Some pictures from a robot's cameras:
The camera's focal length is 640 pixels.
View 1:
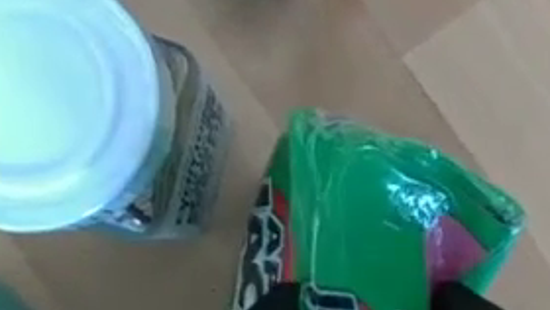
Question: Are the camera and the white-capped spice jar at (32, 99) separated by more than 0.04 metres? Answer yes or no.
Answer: yes

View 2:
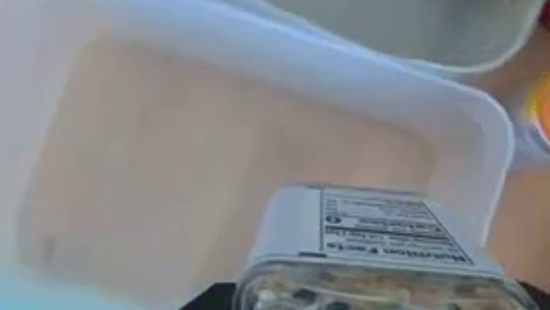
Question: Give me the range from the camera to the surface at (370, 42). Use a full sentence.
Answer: The camera sees the surface at (370, 42) at a depth of 0.289 metres.

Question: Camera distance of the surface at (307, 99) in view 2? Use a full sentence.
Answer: The distance between the lens and the surface at (307, 99) in view 2 is 0.285 metres.

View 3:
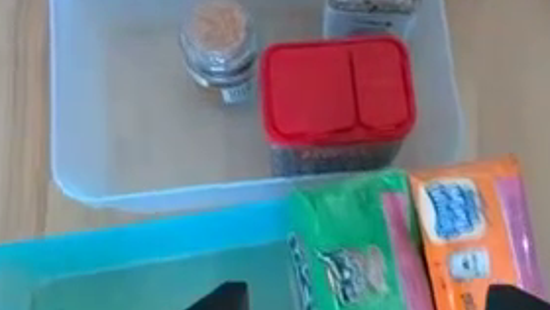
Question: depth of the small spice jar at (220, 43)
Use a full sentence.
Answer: The small spice jar at (220, 43) has a depth from the camera of 0.308 metres.

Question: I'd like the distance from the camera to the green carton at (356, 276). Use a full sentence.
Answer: The camera sees the green carton at (356, 276) at a depth of 0.209 metres.

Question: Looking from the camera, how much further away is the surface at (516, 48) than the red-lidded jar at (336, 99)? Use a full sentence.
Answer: The surface at (516, 48) is more remote from the camera than the red-lidded jar at (336, 99) by 0.097 metres.

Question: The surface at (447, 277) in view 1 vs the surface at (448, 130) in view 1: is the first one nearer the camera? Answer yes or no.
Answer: yes

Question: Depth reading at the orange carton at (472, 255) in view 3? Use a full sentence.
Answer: The distance between the lens and the orange carton at (472, 255) in view 3 is 0.209 metres.

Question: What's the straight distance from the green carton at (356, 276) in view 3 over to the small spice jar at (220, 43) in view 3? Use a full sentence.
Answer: Measured point to point, the green carton at (356, 276) in view 3 and the small spice jar at (220, 43) in view 3 are 0.145 metres apart.

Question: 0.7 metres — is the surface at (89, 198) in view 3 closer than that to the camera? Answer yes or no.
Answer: yes

